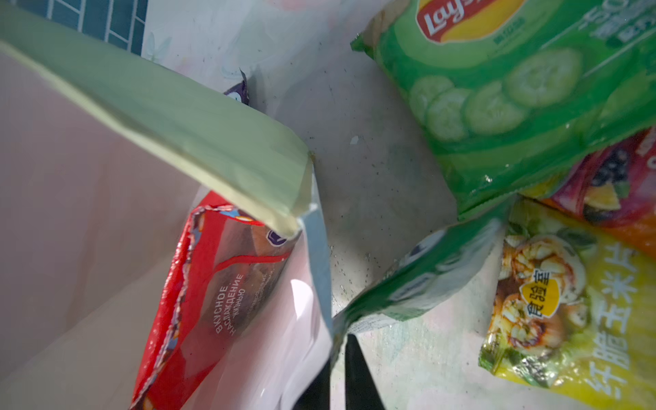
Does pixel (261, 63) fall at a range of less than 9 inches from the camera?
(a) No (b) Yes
a

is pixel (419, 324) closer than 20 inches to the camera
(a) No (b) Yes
b

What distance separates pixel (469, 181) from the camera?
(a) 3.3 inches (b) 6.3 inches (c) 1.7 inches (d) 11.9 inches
b

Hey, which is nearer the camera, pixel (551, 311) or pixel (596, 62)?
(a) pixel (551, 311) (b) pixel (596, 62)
b

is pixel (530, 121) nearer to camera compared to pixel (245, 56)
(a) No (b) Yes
b

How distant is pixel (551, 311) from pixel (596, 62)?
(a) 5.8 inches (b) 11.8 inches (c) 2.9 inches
a

